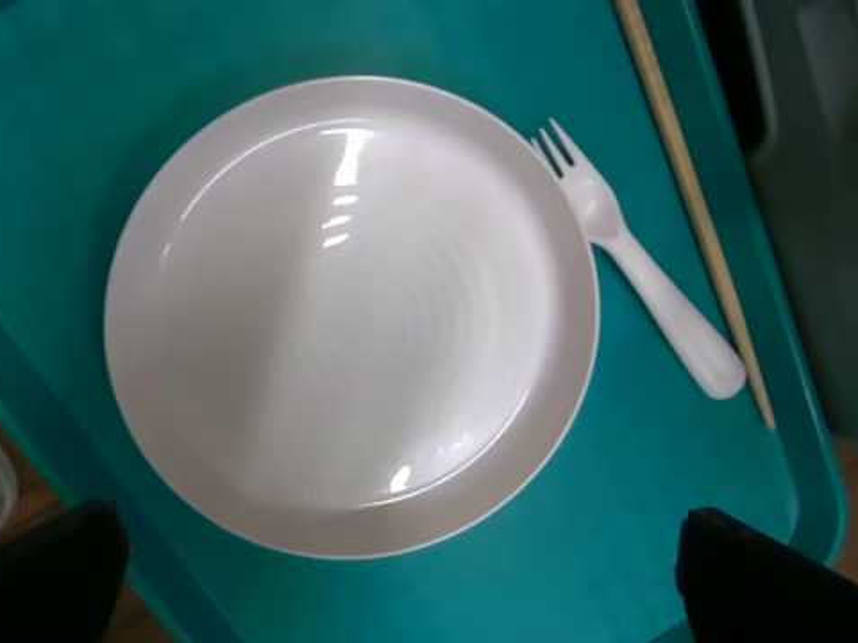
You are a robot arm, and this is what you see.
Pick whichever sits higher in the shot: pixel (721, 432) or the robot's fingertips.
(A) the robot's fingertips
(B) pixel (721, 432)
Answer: B
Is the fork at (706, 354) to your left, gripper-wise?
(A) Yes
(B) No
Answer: B
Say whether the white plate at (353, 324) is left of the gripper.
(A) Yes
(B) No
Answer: A
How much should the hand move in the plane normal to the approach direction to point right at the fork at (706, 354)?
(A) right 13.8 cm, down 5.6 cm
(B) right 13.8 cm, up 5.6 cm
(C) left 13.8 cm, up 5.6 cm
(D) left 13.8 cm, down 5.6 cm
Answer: A
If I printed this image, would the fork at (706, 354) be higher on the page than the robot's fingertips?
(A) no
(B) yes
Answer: B
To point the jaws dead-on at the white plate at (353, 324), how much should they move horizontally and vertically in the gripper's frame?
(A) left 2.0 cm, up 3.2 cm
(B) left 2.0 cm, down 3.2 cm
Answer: B
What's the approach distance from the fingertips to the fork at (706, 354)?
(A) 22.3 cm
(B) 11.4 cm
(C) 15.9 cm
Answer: C
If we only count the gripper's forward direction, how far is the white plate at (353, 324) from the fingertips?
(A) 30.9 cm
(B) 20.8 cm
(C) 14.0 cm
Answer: C
